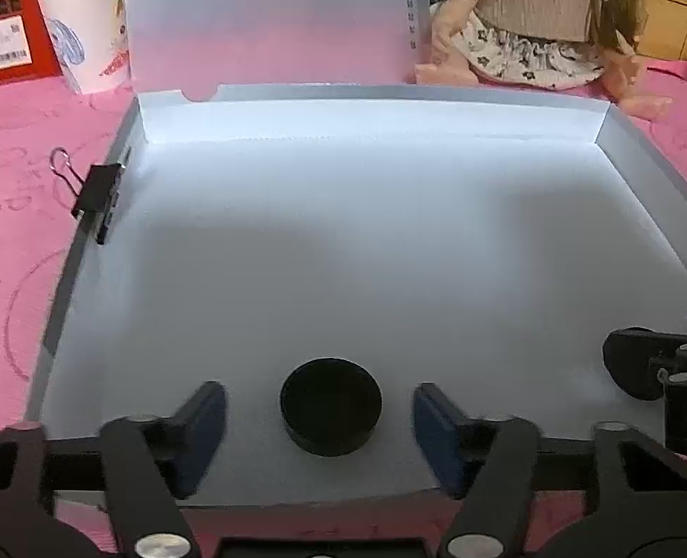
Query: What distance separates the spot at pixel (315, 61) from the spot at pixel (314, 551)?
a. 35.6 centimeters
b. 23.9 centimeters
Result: a. 35.6 centimeters
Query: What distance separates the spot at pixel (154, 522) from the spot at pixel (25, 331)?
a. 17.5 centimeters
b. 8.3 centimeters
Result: a. 17.5 centimeters
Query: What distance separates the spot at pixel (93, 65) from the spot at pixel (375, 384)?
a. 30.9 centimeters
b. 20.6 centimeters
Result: a. 30.9 centimeters
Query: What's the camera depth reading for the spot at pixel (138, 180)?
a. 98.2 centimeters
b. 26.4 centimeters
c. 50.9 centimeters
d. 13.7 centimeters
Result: b. 26.4 centimeters
